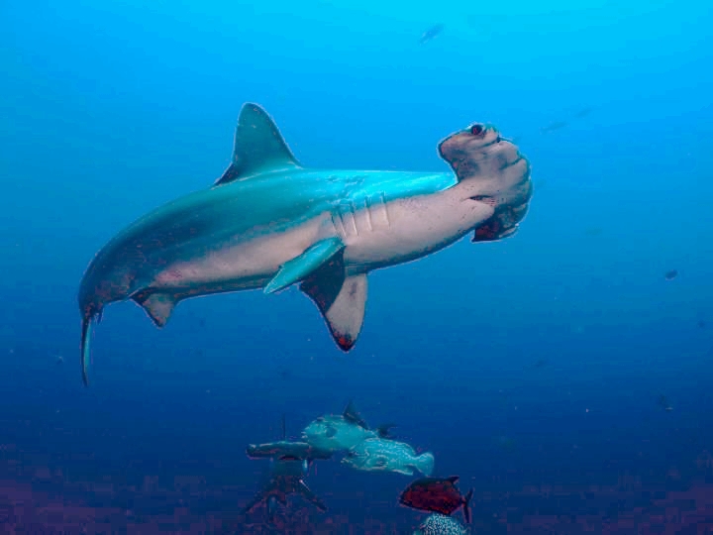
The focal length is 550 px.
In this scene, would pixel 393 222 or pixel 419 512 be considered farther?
pixel 419 512

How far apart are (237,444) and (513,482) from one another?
1729 cm

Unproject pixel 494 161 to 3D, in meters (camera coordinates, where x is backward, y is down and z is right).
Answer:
(-3.02, -0.58, 0.76)

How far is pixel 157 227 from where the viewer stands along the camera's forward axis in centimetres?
442

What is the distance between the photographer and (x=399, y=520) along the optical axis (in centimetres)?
1302

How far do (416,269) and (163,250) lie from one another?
226 feet

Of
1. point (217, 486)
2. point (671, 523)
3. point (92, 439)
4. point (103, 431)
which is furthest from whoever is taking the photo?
point (103, 431)

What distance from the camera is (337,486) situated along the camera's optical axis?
16953 mm

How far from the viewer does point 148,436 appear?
34344 mm

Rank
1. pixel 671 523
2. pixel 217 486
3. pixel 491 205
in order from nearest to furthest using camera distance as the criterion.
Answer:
pixel 491 205, pixel 671 523, pixel 217 486

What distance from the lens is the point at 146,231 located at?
4.47 m

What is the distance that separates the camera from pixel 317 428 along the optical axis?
6680 millimetres

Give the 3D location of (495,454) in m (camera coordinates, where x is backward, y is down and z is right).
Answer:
(-26.09, 8.88, 6.62)

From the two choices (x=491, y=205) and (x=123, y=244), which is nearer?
(x=491, y=205)

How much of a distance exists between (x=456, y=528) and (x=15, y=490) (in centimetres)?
1428

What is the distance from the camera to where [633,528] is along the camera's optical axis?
12.5 m

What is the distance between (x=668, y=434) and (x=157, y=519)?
29465 mm

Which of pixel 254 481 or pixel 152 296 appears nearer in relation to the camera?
pixel 152 296

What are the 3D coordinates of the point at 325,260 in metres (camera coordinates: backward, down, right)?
(-3.49, -0.05, -0.20)

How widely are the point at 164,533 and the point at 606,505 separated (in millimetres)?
11319

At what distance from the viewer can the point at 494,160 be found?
9.88 feet

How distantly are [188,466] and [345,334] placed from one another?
65.6 feet

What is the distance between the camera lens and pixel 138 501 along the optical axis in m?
14.7
